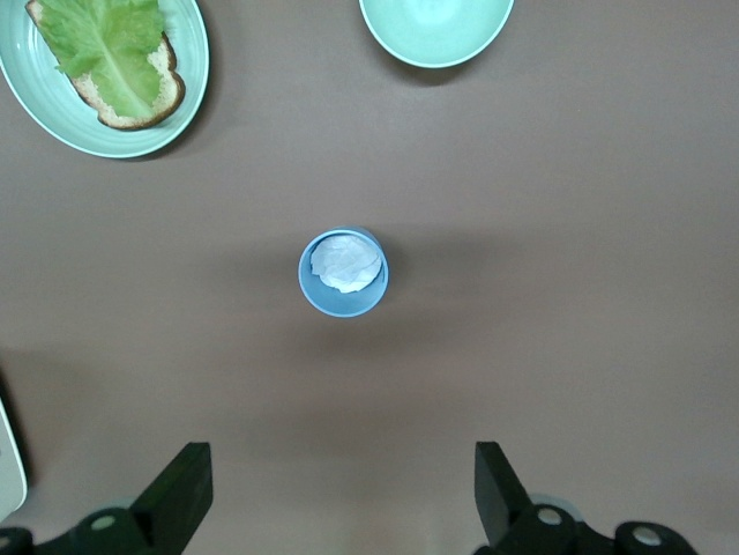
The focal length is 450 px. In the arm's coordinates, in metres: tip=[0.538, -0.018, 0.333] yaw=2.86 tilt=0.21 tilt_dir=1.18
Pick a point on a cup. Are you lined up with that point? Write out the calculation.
Cup: pixel (344, 274)
Spot straight below the gripper: (368, 261)
Gap right in the image ~ -0.024 m
Gap up in the image ~ -0.013 m
Image right, in the arm's axes = (cos(yaw), sin(yaw)) = (cos(2.86), sin(2.86)) = (-0.961, 0.278)
Image up, in the arm's axes = (-sin(yaw), cos(yaw)) = (-0.278, -0.961)
Move = gap right * image right + gap up * image up = -0.024 * (-0.961, 0.278) + (-0.013) * (-0.278, -0.961) = (0.027, 0.006) m
Goal = tip + move = (0.538, -0.018) + (0.027, 0.006) = (0.565, -0.012) m
Length of the move = sqrt(0.027**2 + 0.006**2) = 0.028 m
Lined up (within 0.02 m)? 0.028 >= 0.02, so no
